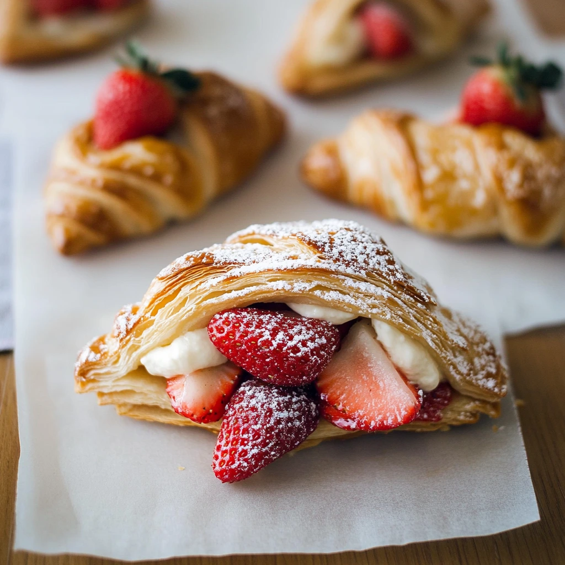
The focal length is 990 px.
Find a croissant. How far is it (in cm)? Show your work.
Pixel: (308, 284)
Edges: (95, 338), (488, 338)
Span in the image = 488 - 95 = 393 px
Real span ≈ 11.6 cm
Depth = focal length × real span / span in the image = 990 × 11.6 / 393 = 29.2 cm
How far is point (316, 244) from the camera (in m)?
0.289
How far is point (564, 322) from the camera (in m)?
0.353
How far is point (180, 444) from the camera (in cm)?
30.3
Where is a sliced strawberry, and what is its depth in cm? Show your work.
Pixel: (275, 344)
Edges: (208, 330), (331, 355)
Span in the image = √((331 - 208)² + (355 - 330)²) = 126 px
Real span ≈ 3.6 cm
Depth = focal length × real span / span in the image = 990 × 3.6 / 126 = 28.3 cm
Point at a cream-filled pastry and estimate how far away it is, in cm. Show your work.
Pixel: (295, 352)
Edges: (85, 348), (495, 348)
Span in the image = 495 - 85 = 410 px
Real span ≈ 12.0 cm
Depth = focal length × real span / span in the image = 990 × 12.0 / 410 = 29.0 cm
